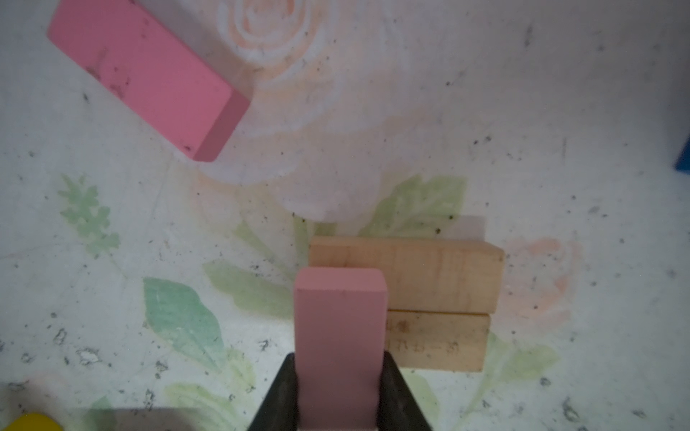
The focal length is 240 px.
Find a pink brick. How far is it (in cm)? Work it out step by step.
Location: (109, 35)
Opposite edges: (121, 99), (174, 36)
Apparent size = sqrt((174 - 121)^2 + (99 - 36)^2) = 82 px
Physical size: about 2.8 cm
Depth = focal length * physical size / apparent size = 240 * 2.8 / 82 = 8.2 cm
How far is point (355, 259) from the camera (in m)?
0.09
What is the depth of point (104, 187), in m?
0.11
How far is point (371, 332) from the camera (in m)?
0.08
